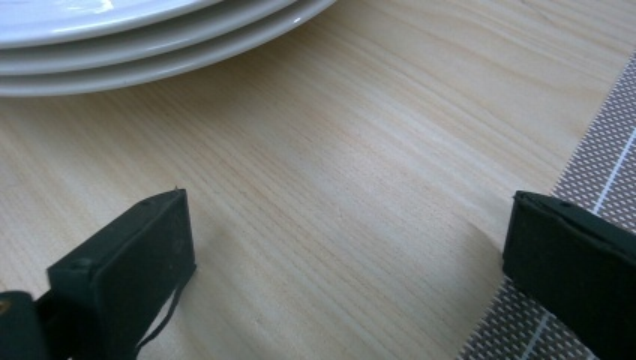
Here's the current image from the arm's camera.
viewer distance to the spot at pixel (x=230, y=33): 9.1 centimeters
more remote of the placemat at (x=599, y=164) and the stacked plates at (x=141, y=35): The placemat
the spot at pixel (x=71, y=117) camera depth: 12.3 centimeters
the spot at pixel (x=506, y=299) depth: 9.1 centimeters
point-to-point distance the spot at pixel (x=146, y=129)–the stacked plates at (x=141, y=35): 4.4 centimeters
